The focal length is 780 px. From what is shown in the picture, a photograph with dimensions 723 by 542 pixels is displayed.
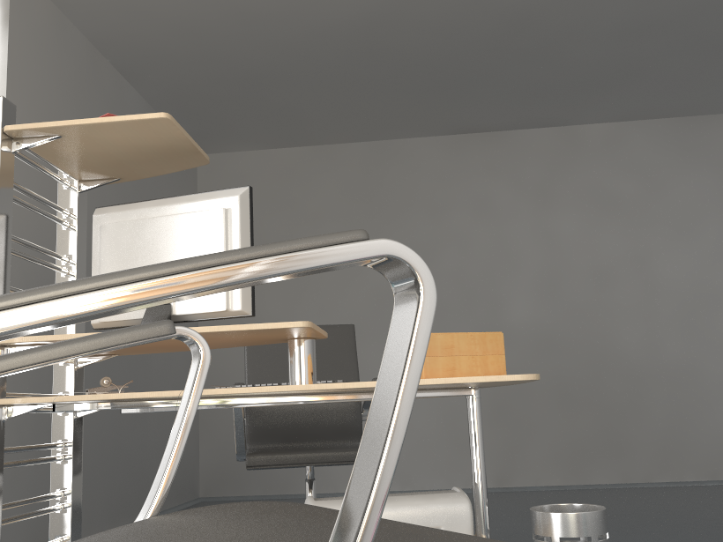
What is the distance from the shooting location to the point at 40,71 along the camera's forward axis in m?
4.16

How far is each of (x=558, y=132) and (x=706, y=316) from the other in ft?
6.33

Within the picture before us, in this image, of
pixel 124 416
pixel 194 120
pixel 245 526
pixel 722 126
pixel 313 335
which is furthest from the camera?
pixel 722 126

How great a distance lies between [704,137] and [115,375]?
5031 mm

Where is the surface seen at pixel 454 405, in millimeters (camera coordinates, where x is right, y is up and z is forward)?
(756, -1098, 6370)

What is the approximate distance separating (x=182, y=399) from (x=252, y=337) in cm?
109

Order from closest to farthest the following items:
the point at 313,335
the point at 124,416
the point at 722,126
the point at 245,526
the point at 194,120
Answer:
1. the point at 245,526
2. the point at 313,335
3. the point at 124,416
4. the point at 194,120
5. the point at 722,126

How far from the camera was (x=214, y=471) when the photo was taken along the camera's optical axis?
6.46 metres

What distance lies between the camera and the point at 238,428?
2.89 meters

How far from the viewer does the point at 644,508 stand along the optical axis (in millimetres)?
4900

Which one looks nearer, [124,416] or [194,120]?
[124,416]

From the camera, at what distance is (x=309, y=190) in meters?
6.81

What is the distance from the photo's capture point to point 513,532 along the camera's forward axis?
13.6 ft

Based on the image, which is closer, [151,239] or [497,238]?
[151,239]

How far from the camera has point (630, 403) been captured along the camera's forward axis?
6.24 metres

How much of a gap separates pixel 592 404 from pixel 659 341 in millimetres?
739

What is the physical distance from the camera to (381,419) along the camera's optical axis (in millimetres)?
568

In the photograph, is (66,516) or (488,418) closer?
(66,516)

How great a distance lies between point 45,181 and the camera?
4.14 meters

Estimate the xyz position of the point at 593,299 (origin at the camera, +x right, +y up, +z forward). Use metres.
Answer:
(1.90, -0.23, 6.41)

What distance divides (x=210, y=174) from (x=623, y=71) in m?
3.52

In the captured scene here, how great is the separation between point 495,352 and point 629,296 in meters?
4.73

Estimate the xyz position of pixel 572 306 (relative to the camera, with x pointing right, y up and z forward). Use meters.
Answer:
(1.73, -0.29, 6.42)
